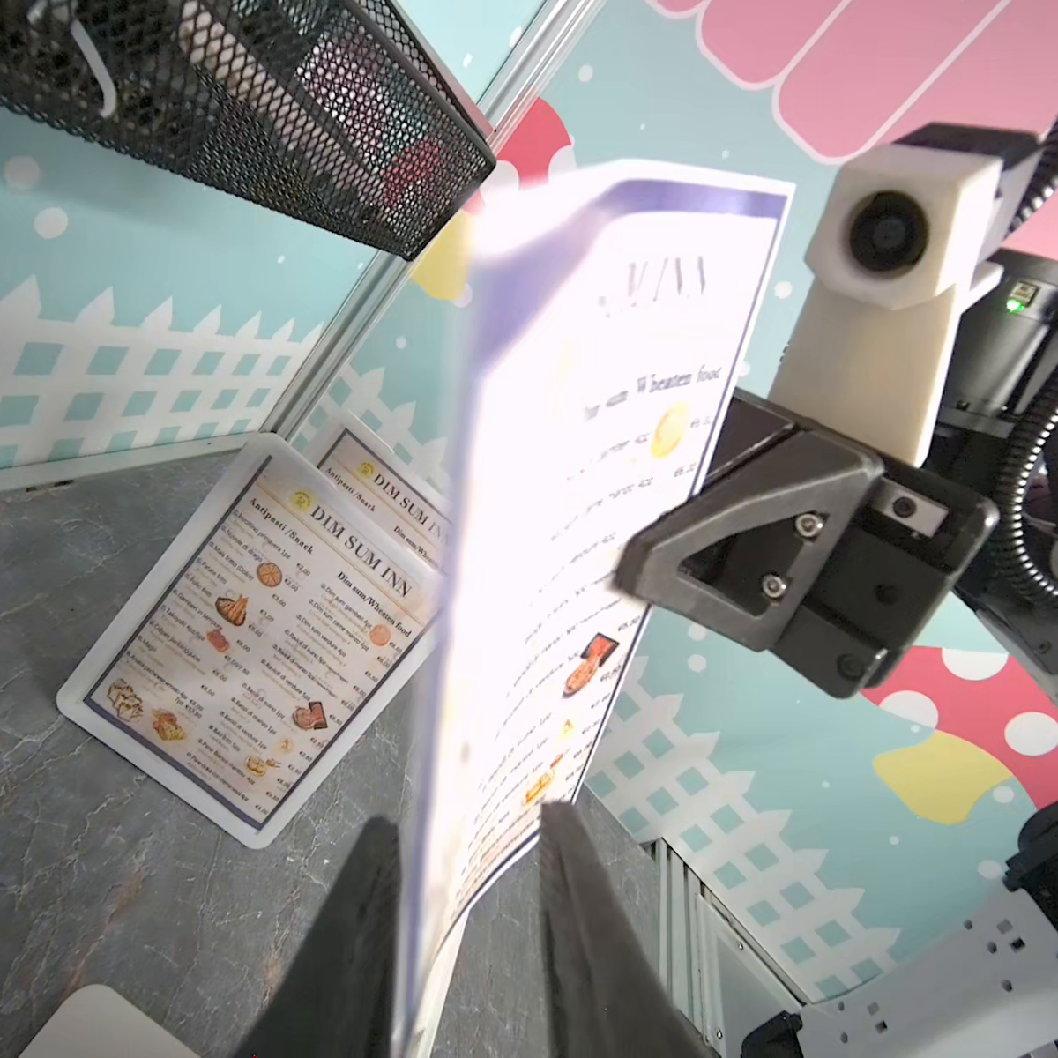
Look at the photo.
How wide must the gripper open to fit around the menu at <263, 644>? 6.6 inches
At what distance from the camera does the menu at <263, 644> appear? 15.1 inches
